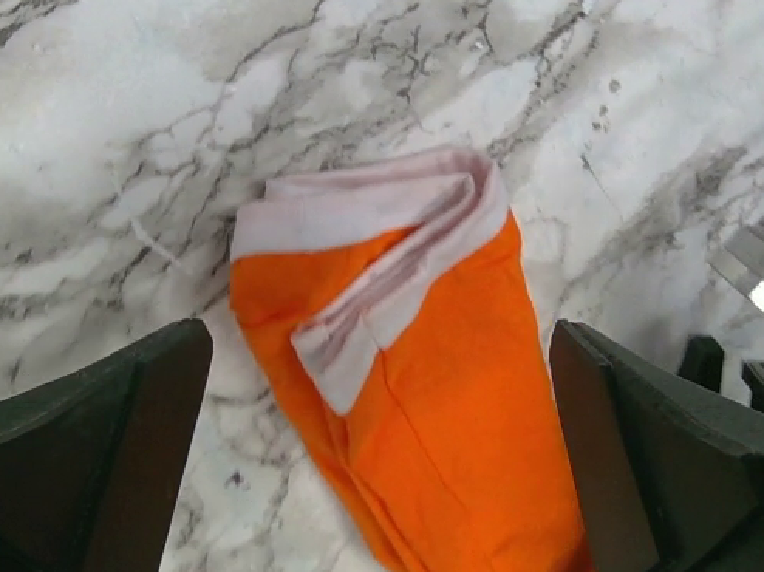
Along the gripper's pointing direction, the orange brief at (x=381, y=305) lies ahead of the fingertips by 1.8in.
